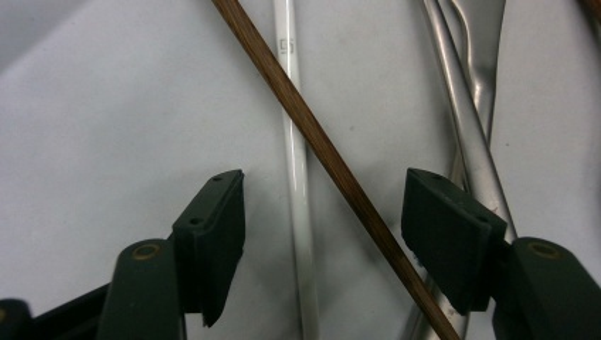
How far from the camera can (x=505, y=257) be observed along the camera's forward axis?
0.215 ft

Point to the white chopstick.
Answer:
(296, 176)

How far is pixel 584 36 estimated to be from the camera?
0.378 ft

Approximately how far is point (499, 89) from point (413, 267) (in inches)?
2.88

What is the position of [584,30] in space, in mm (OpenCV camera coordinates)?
(107, -53, 115)

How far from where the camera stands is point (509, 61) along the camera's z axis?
114 mm

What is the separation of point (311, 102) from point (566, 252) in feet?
0.27

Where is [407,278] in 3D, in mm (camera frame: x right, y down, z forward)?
(37, 37, 105)

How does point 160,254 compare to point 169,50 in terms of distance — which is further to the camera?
point 169,50

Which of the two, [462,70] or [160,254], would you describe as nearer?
[160,254]

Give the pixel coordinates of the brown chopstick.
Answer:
(333, 166)

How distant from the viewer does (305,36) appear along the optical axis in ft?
0.36

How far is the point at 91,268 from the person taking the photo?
0.11m

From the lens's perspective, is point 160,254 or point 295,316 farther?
point 295,316

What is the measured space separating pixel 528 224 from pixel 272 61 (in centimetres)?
11.1

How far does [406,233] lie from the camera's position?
0.310ft

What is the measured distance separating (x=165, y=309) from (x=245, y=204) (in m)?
0.06

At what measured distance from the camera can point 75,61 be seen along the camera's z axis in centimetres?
10.7

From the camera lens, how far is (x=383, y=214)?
0.365 ft
